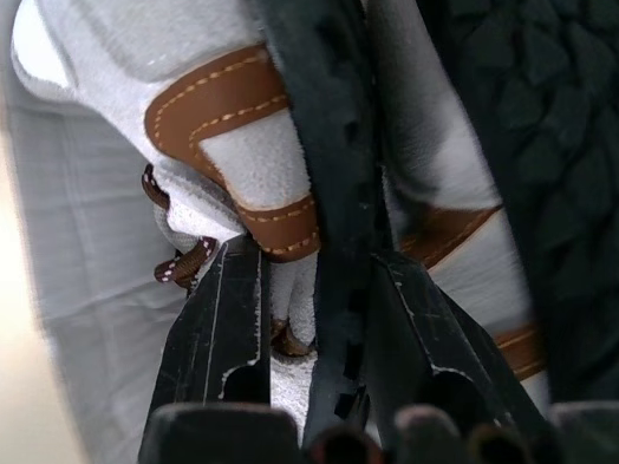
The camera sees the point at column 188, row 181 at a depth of 8.9 cm.
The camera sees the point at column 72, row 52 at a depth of 8.4 cm.
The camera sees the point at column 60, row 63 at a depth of 8.8 cm.
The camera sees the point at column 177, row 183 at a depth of 9.1 cm.
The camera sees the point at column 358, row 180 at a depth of 8.0 cm.
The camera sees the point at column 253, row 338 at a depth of 6.5 cm.
